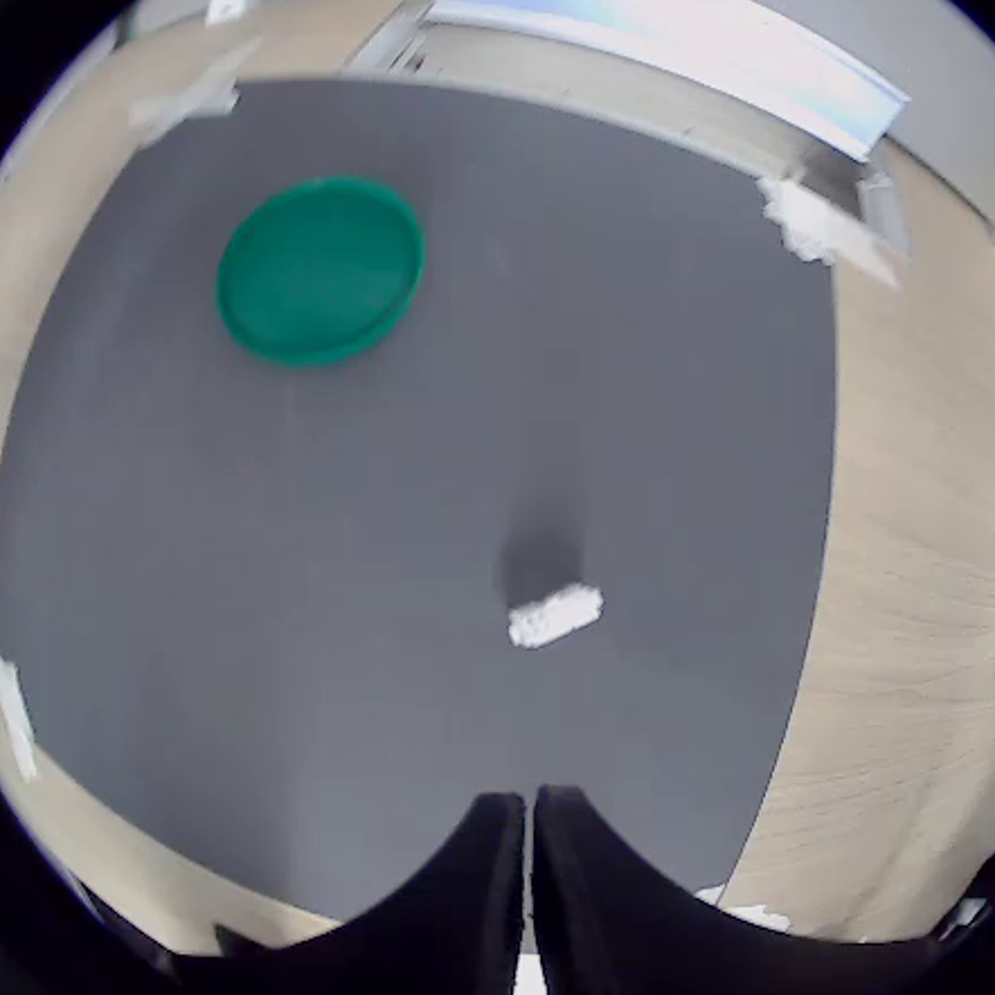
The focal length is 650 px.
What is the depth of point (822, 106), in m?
0.31
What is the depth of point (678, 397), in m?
0.24
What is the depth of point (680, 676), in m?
0.22
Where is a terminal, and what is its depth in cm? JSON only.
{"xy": [557, 615], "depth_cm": 21.5}
